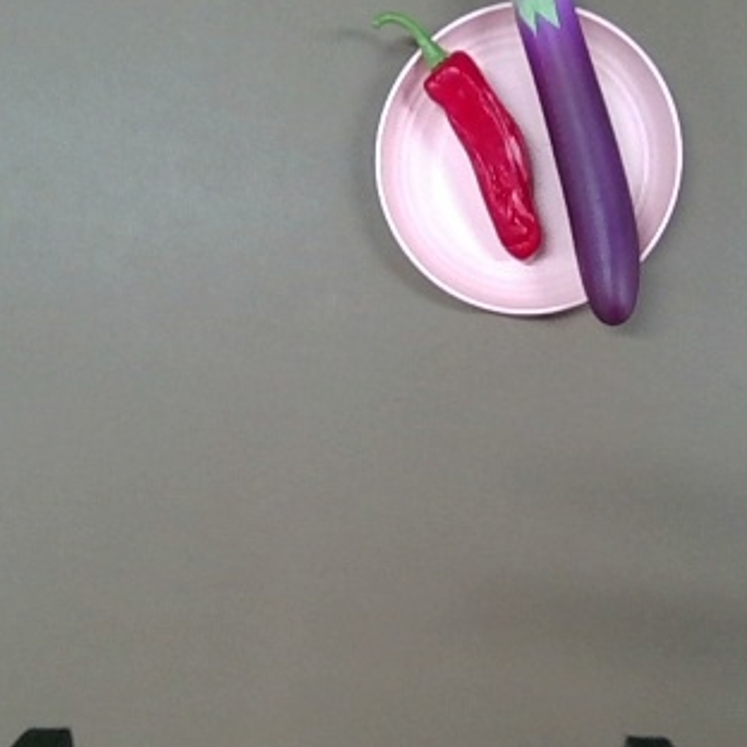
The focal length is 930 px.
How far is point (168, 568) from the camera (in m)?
0.663
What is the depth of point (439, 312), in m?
0.638
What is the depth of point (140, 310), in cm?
64.0
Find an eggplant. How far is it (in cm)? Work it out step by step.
Location: (599, 202)
Edge pixels: (547, 124), (607, 109)
Size in the image = √((607 − 547)² + (124 − 109)²) = 62 px
True size ≈ 3.7 cm
Distance from the camera = focal length × true size / size in the image = 930 × 3.7 / 62 = 55.5 cm
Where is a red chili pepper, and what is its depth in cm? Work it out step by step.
Location: (482, 123)
Edge pixels: (416, 22), (540, 237)
Size in the image = √((540 − 416)² + (237 − 22)²) = 248 px
True size ≈ 15.6 cm
Distance from the camera = focal length × true size / size in the image = 930 × 15.6 / 248 = 58.5 cm
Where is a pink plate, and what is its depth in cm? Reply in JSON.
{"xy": [429, 190], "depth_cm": 61.9}
